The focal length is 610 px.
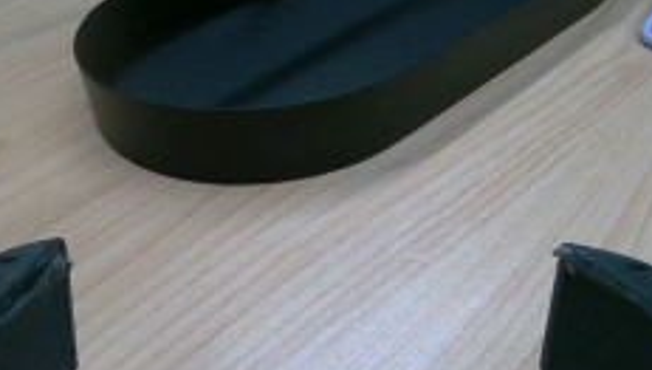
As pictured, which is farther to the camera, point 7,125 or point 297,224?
point 7,125

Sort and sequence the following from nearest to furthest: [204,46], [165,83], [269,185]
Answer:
1. [269,185]
2. [165,83]
3. [204,46]

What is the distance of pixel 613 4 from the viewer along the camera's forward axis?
32.4 centimetres

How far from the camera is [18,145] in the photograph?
0.810ft

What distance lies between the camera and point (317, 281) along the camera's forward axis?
0.601 feet

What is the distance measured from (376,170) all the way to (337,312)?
67 mm

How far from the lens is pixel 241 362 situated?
160 mm

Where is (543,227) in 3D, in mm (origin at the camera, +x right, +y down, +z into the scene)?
(67, 14, 200)

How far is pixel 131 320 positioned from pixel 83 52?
0.426 ft

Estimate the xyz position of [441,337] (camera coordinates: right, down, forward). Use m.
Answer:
(0.030, 0.041, 0.166)

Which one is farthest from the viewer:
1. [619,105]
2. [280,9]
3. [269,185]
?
[280,9]

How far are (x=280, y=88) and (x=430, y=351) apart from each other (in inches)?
5.73

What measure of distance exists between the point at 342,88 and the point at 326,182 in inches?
2.45

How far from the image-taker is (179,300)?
17.8 centimetres

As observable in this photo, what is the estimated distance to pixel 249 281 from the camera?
18.4 centimetres

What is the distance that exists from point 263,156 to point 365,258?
0.172 ft

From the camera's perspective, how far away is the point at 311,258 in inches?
7.49

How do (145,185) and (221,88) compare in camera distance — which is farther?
(221,88)

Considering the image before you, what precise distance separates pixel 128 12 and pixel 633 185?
0.23 meters

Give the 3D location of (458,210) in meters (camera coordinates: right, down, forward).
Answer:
(0.042, 0.009, 0.207)

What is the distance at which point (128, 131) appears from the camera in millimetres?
223

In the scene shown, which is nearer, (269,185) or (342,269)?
(342,269)

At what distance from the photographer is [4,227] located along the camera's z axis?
206 millimetres
